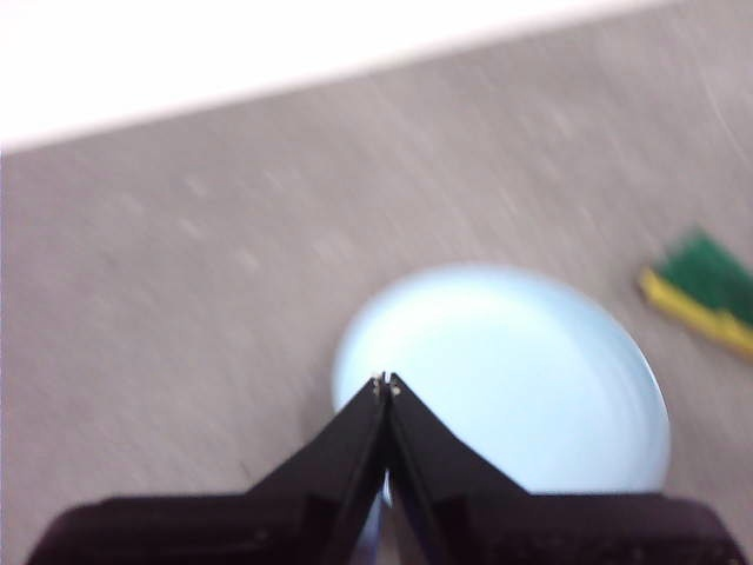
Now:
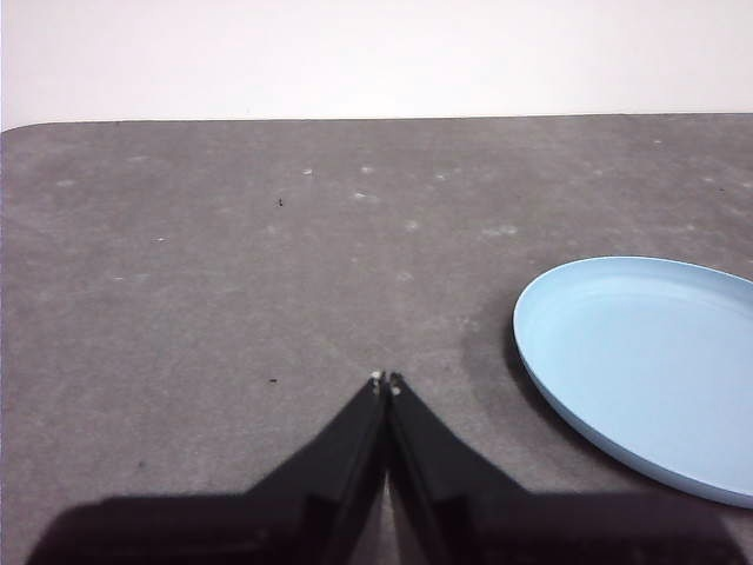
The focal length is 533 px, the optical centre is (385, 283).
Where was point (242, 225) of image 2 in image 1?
[66, 305]
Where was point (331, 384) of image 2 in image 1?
[169, 494]
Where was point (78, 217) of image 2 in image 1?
out of view
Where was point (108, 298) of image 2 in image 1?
out of view
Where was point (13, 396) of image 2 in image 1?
out of view
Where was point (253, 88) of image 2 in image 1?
[55, 111]
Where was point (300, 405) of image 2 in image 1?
hidden
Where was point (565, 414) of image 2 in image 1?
hidden
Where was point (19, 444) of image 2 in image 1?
out of view
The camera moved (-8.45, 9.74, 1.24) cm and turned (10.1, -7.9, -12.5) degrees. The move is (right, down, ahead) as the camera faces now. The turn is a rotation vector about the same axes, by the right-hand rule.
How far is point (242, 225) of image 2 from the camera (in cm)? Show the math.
In image 1: (66, 305)
Lens distortion: small
Corrected for the turn = (66, 305) rotated by (-10.1, 7.9, 12.5) degrees = (148, 337)
Disparity in y = 337 - 225 = 112 px
Pixels from centre = 337 - 283 = 54 px
Depth = (focal length * move down - pixels from centre * move ahead) / disparity = (533 * 9.74 - 54 * 1.24) / 112 = (5191.42 - 66.96) / 112 = 5124.46 / 112 = 45.8 cm
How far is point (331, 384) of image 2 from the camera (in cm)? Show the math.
In image 1: (169, 494)
Lens distortion: small
Corrected for the turn = (169, 494) rotated by (-10.1, 7.9, 12.5) degrees = (185, 549)
Disparity in y = 549 - 384 = 165 px
Pixels from centre = 549 - 283 = 266 px
Depth = (focal length * move down - pixels from centre * move ahead) / disparity = (533 * 9.74 - 266 * 1.24) / 165 = (5191.42 - 329.84) / 165 = 4861.58 / 165 = 29.5 cm
